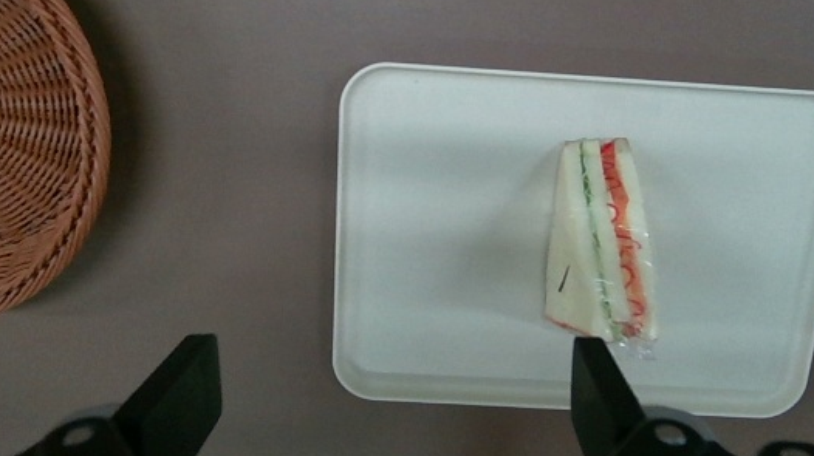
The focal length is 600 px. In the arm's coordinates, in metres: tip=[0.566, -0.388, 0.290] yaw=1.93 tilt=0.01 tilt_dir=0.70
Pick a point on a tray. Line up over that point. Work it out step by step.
Tray: at (446, 147)
Spot straight below the gripper: (425, 156)
Error right in the image ≈ 0.015 m
Error up in the image ≈ 0.007 m
Image right, in the arm's axes = (cos(yaw), sin(yaw)) = (cos(1.93), sin(1.93)) = (-0.352, 0.936)
Image up, in the arm's axes = (-sin(yaw), cos(yaw)) = (-0.936, -0.352)
Move = error right × image right + error up × image up = 0.015 × (-0.352, 0.936) + 0.007 × (-0.936, -0.352) = (-0.012, 0.012) m
Target = tip + move = (0.566, -0.388) + (-0.012, 0.012) = (0.554, -0.376) m
Distance to move = √((-0.012)² + 0.012²) = 0.017 m
Lined up to begin with (within 0.02 m)? 0.017 < 0.02, so yes
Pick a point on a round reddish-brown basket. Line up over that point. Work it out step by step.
Round reddish-brown basket: at (27, 104)
Spot straight below the gripper: (425, 156)
Error right in the image ≈ -0.280 m
Error up in the image ≈ 0.045 m
Image right, in the arm's axes = (cos(yaw), sin(yaw)) = (cos(1.93), sin(1.93)) = (-0.352, 0.936)
Image up, in the arm's axes = (-sin(yaw), cos(yaw)) = (-0.936, -0.352)
Move = error right × image right + error up × image up = -0.280 × (-0.352, 0.936) + 0.045 × (-0.936, -0.352) = (0.056, -0.278) m
Target = tip + move = (0.566, -0.388) + (0.056, -0.278) = (0.622, -0.666) m
Distance to move = √(0.056² + (-0.278)²) = 0.284 m
Lined up to begin with (within 0.02 m)? 0.284 ≥ 0.02, so no
